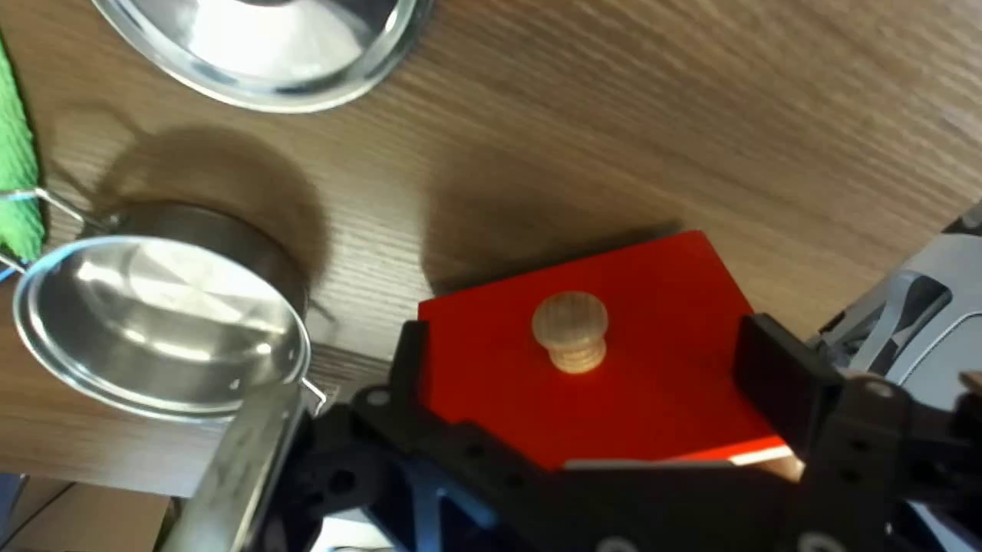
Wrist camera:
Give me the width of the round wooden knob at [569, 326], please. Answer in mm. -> 23 mm
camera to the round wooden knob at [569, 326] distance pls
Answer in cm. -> 17.7 cm
